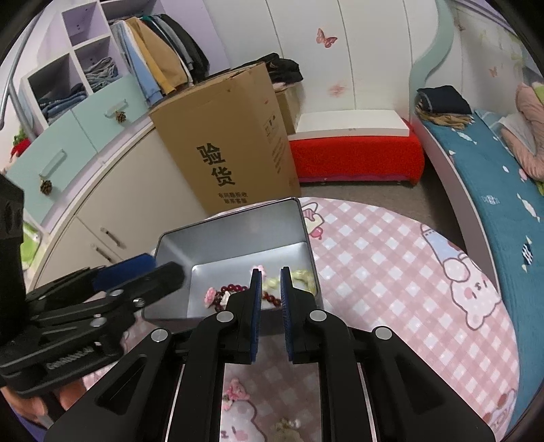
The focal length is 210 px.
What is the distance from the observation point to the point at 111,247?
1.982 feet

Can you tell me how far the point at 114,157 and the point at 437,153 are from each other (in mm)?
1428

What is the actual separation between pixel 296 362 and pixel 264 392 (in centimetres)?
11.5

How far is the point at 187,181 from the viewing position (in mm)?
970

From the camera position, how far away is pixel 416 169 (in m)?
0.963

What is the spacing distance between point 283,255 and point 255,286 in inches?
4.90

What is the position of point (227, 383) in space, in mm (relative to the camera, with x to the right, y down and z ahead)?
(-37, 141, 148)

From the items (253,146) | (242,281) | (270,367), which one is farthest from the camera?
(253,146)

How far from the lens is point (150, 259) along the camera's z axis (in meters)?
0.154

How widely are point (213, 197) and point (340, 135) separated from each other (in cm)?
73.8

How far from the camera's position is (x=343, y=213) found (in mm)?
234

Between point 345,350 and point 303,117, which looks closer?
point 345,350

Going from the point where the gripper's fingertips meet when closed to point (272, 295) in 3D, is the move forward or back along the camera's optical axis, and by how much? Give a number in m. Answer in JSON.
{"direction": "forward", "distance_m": 0.059}

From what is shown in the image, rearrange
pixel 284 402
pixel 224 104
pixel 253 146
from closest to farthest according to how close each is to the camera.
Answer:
1. pixel 284 402
2. pixel 224 104
3. pixel 253 146

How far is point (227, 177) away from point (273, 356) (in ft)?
2.674

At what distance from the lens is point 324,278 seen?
0.192 m

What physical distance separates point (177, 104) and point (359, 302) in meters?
0.801

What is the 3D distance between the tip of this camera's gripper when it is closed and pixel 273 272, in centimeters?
8.4

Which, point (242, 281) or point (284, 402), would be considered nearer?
point (284, 402)

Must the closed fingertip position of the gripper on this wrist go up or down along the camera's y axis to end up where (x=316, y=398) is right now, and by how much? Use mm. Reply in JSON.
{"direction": "down", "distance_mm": 101}

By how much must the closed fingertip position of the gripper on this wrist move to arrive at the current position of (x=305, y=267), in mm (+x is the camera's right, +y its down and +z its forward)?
(36, 4, 75)

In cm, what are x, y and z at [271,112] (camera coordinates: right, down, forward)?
(1.1, -46.9, 77.5)

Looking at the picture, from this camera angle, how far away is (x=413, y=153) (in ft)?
2.936

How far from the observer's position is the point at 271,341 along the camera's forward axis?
6.58 inches

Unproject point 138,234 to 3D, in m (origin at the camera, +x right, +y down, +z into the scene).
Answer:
(-0.519, 0.033, 0.725)

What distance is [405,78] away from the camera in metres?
0.827

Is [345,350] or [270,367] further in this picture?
[270,367]
